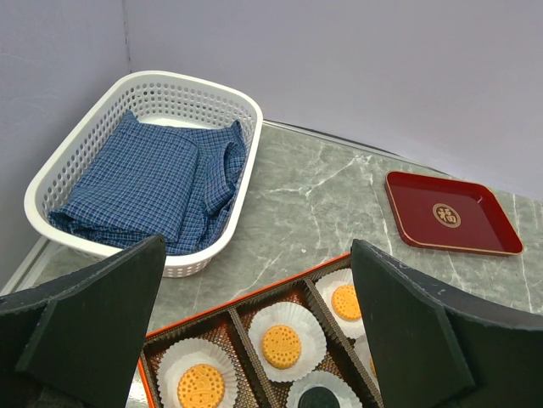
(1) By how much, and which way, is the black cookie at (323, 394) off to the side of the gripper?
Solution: 6.6 cm right
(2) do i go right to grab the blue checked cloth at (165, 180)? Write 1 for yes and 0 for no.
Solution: 0
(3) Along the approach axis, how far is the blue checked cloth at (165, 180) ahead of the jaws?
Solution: 24.3 cm
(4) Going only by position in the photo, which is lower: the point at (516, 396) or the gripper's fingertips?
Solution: the point at (516, 396)
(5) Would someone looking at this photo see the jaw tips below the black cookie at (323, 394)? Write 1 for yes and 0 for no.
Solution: 0
